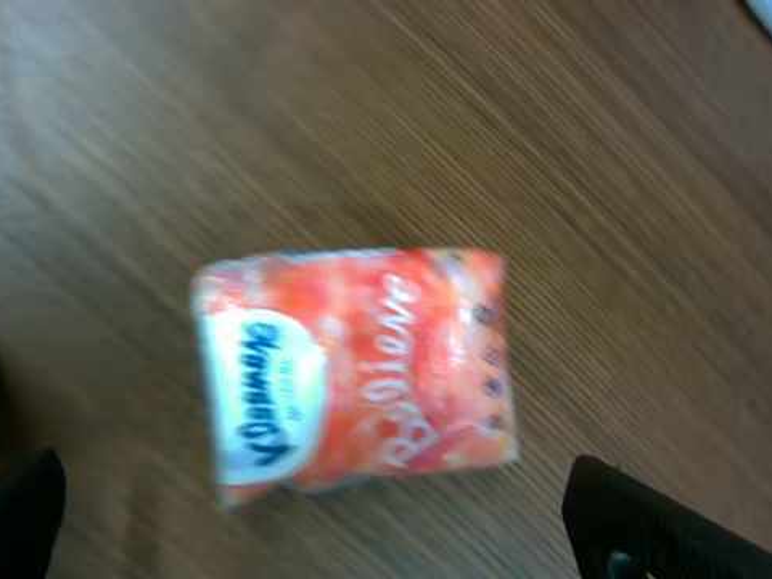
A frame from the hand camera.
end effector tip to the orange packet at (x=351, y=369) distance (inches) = 1
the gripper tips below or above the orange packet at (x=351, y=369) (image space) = below
